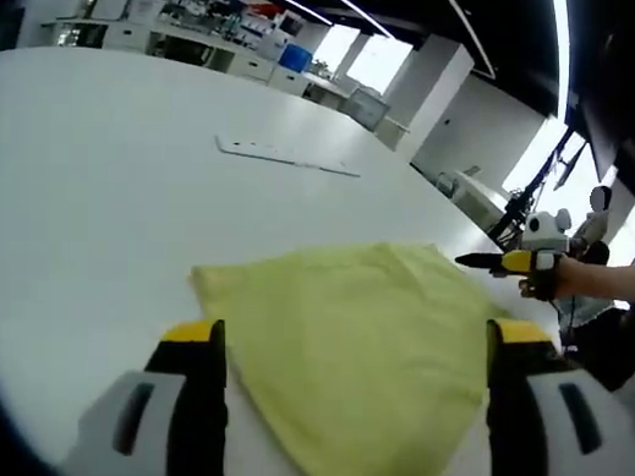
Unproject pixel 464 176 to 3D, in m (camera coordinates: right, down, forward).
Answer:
(1.371, -0.562, 2.088)

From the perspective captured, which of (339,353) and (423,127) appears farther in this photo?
(423,127)

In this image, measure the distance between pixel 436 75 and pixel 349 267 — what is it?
4.590m

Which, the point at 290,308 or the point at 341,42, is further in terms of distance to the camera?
the point at 341,42

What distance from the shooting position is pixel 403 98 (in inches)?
152.20

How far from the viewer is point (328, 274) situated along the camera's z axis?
0.243 m

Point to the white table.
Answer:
(72, 198)

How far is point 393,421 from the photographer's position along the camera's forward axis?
5.67 inches

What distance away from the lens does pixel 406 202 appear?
0.538 metres

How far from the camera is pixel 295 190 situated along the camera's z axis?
0.346 m

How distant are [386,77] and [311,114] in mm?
5136

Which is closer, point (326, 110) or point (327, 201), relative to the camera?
point (327, 201)

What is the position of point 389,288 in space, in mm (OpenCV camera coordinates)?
(77, 55, 267)

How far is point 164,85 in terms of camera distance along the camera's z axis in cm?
42.0

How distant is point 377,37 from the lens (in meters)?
4.738

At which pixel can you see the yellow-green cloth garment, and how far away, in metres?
(356, 357), 0.181 metres

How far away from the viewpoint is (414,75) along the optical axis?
366.4cm

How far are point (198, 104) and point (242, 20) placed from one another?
5.922m

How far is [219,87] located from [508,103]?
206.33 inches
